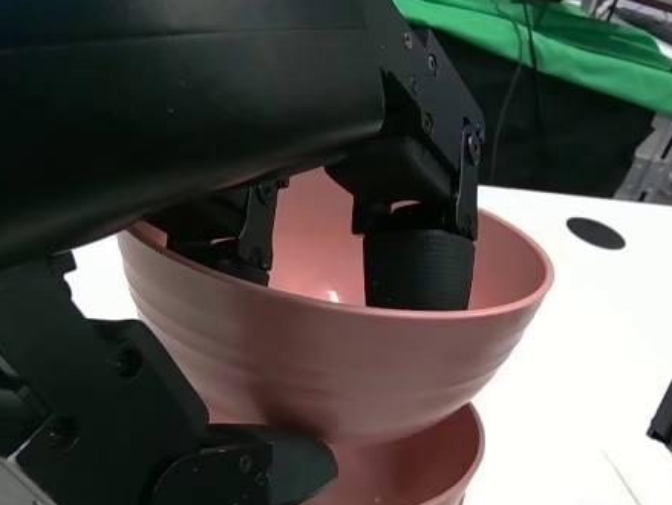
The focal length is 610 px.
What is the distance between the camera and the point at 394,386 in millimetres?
120

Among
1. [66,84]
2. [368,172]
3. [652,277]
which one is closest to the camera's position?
[66,84]

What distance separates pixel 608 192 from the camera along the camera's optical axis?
3.244 ft

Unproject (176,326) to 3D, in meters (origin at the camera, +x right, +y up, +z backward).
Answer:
(-0.033, -0.016, -0.130)

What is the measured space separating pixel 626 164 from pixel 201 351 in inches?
39.17

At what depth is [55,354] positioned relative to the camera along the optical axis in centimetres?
7.9

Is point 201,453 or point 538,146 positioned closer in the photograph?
point 201,453

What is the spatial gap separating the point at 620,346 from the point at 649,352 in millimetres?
22

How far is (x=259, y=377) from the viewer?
0.12m

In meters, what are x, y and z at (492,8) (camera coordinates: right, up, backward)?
(0.231, 0.360, -0.896)

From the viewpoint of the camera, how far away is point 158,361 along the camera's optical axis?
0.09 metres

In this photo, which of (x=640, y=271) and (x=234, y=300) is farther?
(x=640, y=271)

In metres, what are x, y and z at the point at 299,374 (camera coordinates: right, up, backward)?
(-0.007, -0.024, -0.117)

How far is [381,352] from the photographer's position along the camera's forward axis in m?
0.11

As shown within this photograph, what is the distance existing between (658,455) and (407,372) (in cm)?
27.3

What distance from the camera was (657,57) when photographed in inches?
37.01

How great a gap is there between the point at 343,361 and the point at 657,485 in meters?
0.27

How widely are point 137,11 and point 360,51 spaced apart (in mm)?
35

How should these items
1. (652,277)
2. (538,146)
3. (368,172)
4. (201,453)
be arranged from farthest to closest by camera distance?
(538,146) → (652,277) → (368,172) → (201,453)

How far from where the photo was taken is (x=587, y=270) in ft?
1.61

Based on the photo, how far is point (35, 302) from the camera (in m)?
0.08

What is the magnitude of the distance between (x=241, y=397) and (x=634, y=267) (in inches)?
18.69

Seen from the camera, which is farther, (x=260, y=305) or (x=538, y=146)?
(x=538, y=146)
